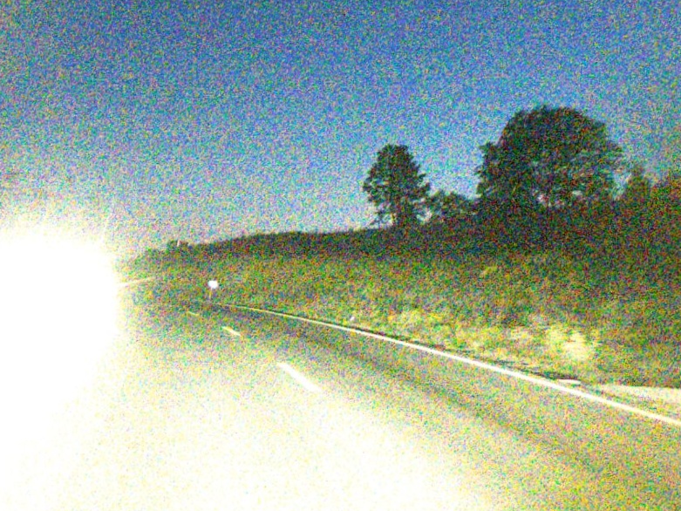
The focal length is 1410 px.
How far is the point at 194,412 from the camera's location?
643 inches

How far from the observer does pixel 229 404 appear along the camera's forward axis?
17.3 m

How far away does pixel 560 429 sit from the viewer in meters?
15.5

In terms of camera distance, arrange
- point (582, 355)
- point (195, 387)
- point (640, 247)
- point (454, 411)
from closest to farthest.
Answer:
1. point (454, 411)
2. point (195, 387)
3. point (582, 355)
4. point (640, 247)

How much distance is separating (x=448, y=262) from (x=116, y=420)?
193 ft

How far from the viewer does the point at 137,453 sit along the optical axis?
40.4ft

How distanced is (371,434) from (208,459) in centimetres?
254

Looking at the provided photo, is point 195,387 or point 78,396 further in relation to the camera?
point 195,387

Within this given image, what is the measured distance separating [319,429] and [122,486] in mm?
4629

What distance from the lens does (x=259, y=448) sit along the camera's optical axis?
13.0 meters

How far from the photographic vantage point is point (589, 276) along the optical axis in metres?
50.4

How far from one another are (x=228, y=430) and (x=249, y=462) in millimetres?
2471

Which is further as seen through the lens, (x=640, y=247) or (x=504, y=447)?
(x=640, y=247)

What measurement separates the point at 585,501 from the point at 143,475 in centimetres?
334

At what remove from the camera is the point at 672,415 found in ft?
57.9

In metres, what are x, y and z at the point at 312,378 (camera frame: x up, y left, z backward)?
(-1.86, 0.45, -22.26)

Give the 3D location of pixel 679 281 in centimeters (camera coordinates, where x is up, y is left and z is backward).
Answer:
(-70, -973, -4140)

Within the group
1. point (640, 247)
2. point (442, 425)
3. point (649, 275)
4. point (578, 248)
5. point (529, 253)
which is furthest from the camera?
point (529, 253)

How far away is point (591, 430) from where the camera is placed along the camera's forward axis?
15528 millimetres

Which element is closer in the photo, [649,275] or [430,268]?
[649,275]

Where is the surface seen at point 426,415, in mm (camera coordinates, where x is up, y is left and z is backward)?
(-1799, -1006, -16676)

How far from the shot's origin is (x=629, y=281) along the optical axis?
1791 inches

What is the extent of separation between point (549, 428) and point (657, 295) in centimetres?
2621
